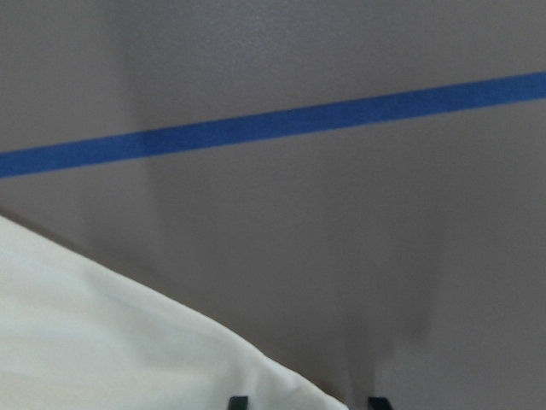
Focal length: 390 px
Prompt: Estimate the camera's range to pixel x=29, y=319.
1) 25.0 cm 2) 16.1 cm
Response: 2)

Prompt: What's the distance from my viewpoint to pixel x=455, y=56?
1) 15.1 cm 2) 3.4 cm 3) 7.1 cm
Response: 1)

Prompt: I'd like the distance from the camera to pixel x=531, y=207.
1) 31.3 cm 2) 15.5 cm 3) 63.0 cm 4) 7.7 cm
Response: 2)

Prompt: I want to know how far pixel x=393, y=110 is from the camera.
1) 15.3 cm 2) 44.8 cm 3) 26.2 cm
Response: 1)

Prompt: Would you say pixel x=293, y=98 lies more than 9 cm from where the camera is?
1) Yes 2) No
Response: 1)

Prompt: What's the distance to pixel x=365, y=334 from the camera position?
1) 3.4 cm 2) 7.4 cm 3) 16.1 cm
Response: 3)

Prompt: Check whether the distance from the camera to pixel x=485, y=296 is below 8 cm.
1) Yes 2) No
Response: 2)

